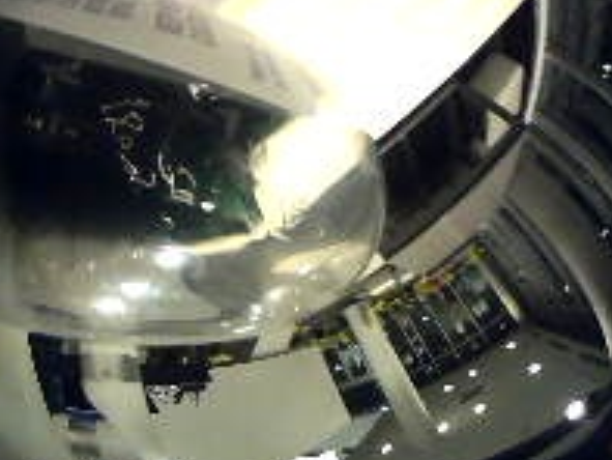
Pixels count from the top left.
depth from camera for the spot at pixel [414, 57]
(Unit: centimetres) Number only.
26.5
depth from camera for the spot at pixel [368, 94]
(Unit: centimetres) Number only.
29.1
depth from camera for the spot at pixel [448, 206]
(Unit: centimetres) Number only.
101.0
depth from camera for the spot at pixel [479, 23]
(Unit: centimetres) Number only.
25.1
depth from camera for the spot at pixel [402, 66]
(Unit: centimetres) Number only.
27.2
